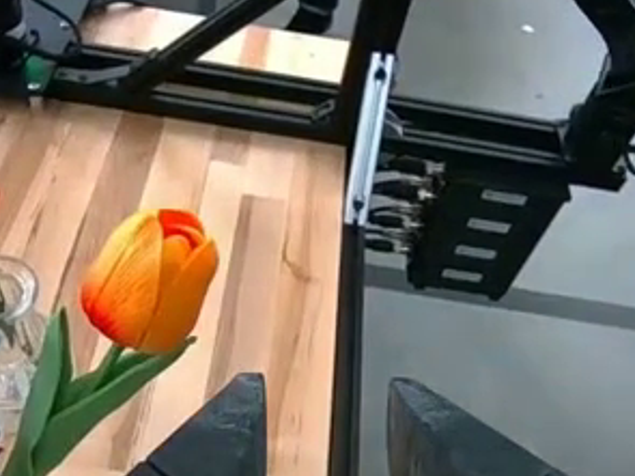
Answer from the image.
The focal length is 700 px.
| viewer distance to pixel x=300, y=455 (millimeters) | 492 |
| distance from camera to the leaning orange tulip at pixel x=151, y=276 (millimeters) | 187 |
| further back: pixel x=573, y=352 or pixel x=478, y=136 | pixel x=573, y=352 |
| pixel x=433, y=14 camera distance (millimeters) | 2728 |
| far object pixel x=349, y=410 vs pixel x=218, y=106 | pixel x=218, y=106 |
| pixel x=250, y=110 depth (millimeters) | 719 |
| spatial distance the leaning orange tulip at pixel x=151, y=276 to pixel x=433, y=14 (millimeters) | 2721 |
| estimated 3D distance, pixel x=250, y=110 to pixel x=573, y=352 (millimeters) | 1376 |
